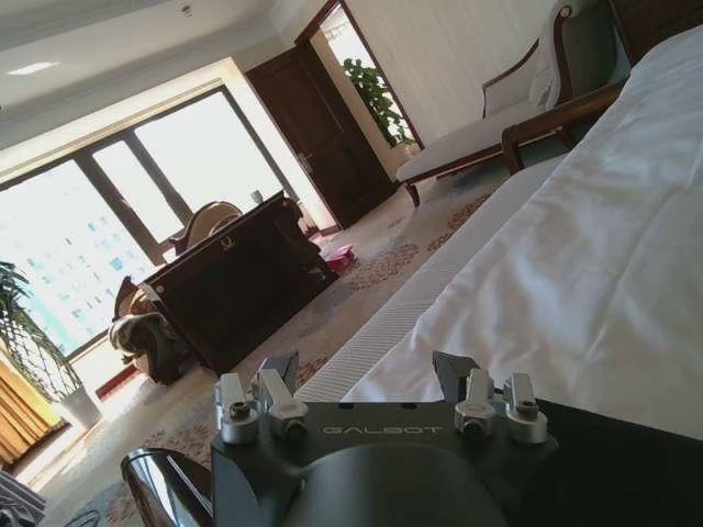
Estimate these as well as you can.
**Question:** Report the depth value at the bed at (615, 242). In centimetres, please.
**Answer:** 47.1 cm

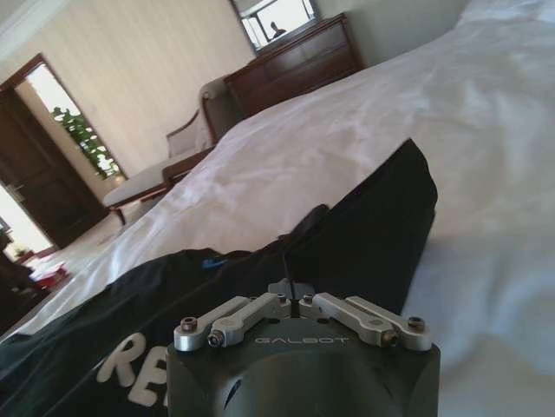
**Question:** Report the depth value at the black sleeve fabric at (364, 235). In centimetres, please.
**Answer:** 27.4 cm

